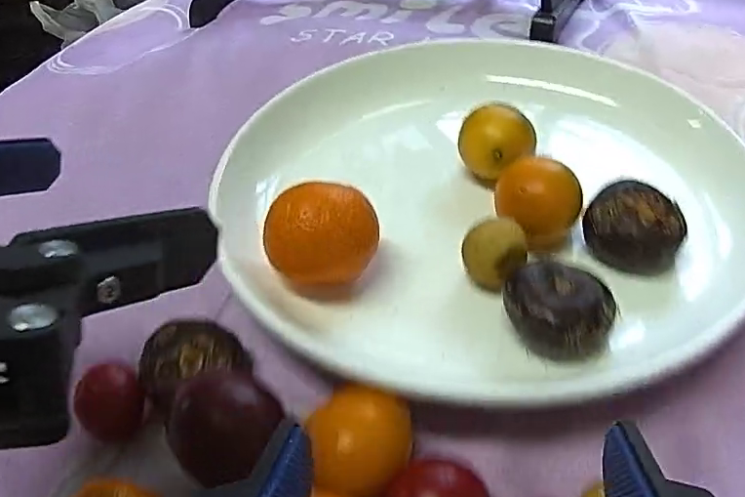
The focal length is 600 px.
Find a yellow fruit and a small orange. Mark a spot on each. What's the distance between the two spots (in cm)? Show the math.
Yellow fruit: pixel (496, 136), depth ≈ 26.9 cm
Small orange: pixel (323, 228), depth ≈ 21.6 cm
Gap across the image ≈ 8.2 cm
Depth gap = 26.9 − 21.6 = 5.3 cm
Total distance = √(gap across the image² + depth gap²) = √(8.2² + 5.3²) = 9.8 cm
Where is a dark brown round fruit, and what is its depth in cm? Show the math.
Position in the image: (632, 225)
Edge pixels: (588, 205), (678, 250)
Apparent size = √((678 − 588)² + (250 − 205)²) = 101 px
Physical size ≈ 4.2 cm
Distance from the camera = focal length × physical size ÷ apparent size = 600 × 4.2 ÷ 101 = 25.0 cm
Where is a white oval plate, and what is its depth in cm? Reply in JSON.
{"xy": [377, 123], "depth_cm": 32.8}
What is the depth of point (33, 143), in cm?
16.0
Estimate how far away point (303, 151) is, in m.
0.303
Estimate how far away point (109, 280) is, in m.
0.099
